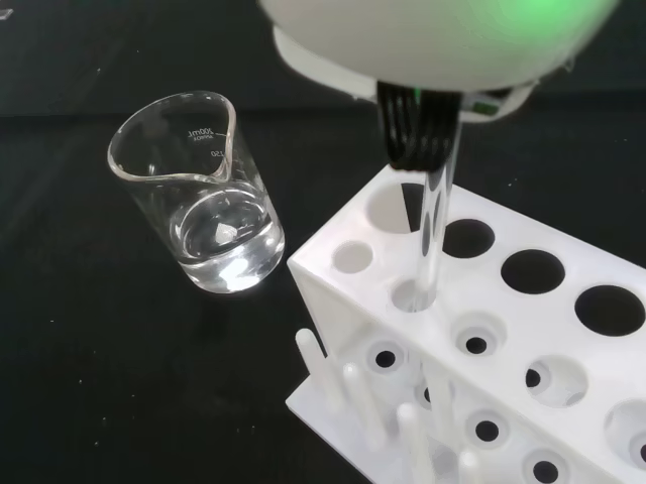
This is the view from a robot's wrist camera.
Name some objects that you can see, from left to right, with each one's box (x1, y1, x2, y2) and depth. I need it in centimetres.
- glass beaker: [108, 92, 285, 293], 35.6 cm
- white test tube rack: [287, 167, 646, 484], 19.9 cm

